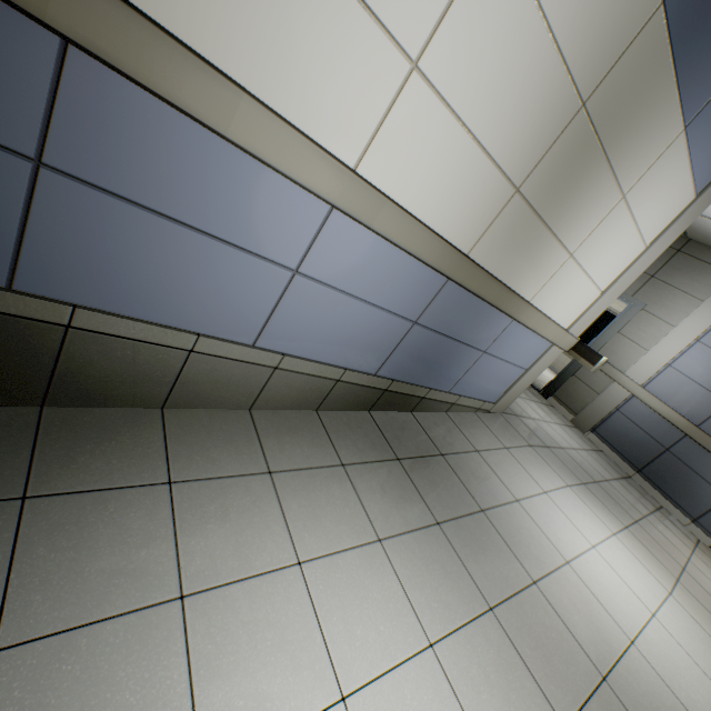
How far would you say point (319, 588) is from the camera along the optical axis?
1602mm

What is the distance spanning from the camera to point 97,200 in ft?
4.20

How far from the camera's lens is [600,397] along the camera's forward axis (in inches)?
235

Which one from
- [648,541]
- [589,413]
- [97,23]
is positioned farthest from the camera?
[589,413]

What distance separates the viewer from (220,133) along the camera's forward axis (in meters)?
1.26

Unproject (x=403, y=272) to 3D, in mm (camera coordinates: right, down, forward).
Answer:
(291, -498, 2139)

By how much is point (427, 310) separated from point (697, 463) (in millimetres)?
5353

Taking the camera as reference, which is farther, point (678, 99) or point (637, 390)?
point (637, 390)

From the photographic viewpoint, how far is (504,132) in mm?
1829

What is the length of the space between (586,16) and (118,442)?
9.66ft

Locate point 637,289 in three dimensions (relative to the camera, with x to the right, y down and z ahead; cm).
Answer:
(470, -110, 593)

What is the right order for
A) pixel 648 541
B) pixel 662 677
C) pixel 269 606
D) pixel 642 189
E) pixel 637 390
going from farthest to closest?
1. pixel 637 390
2. pixel 648 541
3. pixel 642 189
4. pixel 662 677
5. pixel 269 606

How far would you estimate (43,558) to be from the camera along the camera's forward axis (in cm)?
124

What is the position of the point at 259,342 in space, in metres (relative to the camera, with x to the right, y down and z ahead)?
(-0.54, -0.07, 2.00)

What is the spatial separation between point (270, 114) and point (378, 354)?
1585 millimetres

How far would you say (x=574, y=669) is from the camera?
1.89 meters

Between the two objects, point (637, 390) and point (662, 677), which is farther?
point (637, 390)

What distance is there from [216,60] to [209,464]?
1.70 meters

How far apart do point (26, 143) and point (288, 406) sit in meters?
1.75

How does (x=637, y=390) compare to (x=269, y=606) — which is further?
(x=637, y=390)

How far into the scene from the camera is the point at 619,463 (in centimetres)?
562

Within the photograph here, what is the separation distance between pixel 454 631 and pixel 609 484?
12.4ft

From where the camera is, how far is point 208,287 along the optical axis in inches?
65.6
